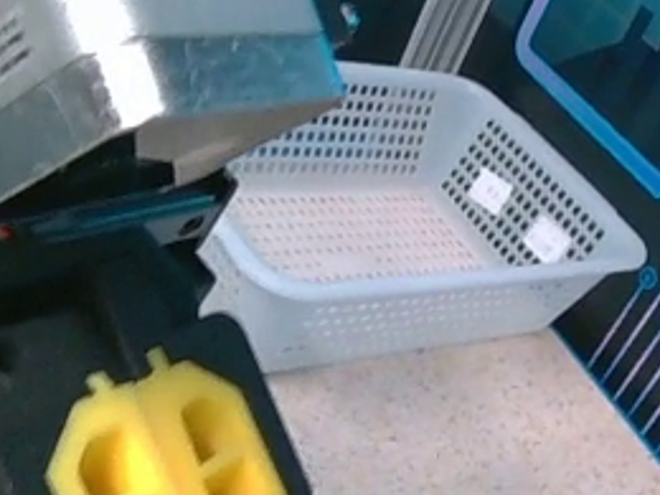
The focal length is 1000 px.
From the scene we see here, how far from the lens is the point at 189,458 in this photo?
6.53 inches

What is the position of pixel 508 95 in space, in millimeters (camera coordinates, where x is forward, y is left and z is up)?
(881, -162, 138)

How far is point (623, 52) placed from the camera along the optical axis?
766mm

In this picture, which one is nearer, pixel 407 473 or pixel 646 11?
pixel 407 473

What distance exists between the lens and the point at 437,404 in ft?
2.227

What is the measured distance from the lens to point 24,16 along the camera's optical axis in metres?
0.124

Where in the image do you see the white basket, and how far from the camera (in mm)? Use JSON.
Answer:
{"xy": [445, 277], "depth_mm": 609}

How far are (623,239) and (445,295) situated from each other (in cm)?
18.8

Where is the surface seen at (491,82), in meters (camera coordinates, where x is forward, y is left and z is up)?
(0.902, -0.149, 0.152)

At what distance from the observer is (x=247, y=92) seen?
0.412ft

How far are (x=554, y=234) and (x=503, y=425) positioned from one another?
0.186 m

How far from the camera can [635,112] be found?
0.756m

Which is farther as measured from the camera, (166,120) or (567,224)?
(567,224)

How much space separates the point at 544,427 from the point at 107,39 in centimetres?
62.6

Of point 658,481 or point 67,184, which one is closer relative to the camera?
point 67,184

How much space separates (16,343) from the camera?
0.160 metres

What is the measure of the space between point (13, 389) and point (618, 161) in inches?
26.88

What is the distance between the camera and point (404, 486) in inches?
24.02
